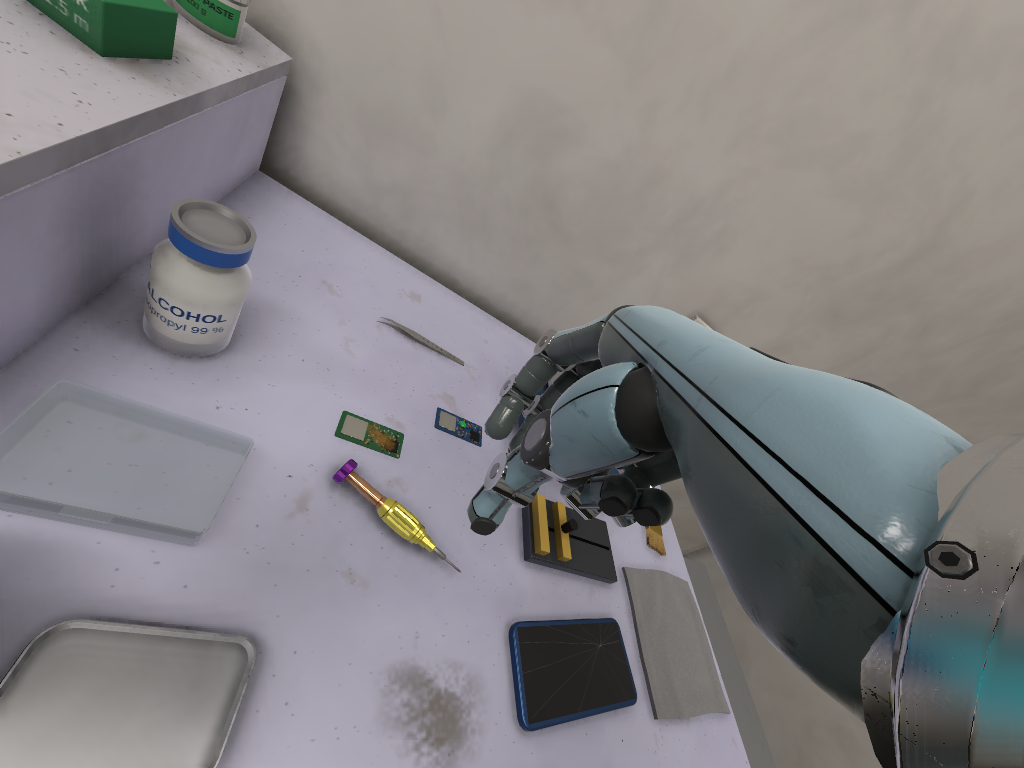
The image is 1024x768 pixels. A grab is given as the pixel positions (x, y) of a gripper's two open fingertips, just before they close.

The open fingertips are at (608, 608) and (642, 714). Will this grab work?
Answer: No

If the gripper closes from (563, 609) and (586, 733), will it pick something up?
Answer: Yes

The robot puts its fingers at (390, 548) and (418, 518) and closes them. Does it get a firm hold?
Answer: Yes

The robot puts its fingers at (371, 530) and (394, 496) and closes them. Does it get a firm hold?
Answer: Yes

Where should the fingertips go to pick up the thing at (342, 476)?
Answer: [[377, 537], [403, 500]]

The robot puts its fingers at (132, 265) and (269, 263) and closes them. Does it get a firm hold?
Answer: Yes

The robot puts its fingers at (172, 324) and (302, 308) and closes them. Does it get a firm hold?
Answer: No

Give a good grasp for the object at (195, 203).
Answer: [[137, 241], [265, 281]]

